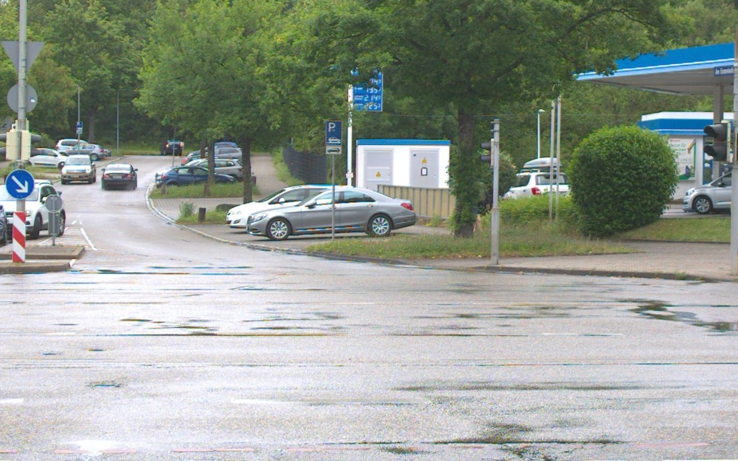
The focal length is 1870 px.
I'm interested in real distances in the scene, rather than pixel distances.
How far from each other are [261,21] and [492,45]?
1119 inches

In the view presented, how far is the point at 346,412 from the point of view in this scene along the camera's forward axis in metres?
13.2

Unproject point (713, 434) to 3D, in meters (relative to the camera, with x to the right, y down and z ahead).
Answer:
(2.27, 1.33, 12.35)

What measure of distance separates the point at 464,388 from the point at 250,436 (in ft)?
10.8

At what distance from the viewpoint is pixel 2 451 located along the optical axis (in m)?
11.0

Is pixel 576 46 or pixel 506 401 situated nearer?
pixel 506 401

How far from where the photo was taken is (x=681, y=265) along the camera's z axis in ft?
125

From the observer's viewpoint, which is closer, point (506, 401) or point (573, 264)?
point (506, 401)

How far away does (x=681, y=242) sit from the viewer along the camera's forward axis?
46.1 metres

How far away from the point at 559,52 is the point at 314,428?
31675 mm

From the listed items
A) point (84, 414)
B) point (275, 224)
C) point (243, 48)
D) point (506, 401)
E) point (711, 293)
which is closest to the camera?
point (84, 414)

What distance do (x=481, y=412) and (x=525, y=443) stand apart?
149 cm

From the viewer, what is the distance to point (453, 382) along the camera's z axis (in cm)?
1517

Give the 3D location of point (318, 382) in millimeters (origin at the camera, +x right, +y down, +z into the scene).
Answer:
(-406, 1231, 15176)

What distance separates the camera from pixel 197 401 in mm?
13744

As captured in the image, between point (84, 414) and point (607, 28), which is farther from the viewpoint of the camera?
point (607, 28)

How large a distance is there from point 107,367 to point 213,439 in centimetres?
474

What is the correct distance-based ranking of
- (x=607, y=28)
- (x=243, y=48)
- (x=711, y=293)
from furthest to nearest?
(x=243, y=48) > (x=607, y=28) > (x=711, y=293)

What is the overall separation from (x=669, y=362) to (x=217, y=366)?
13.9ft

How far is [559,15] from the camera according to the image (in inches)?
1631

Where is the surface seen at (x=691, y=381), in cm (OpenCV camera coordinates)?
(275, 128, 1597)

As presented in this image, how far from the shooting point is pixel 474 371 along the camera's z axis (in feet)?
53.7

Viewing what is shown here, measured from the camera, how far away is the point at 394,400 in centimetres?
1405
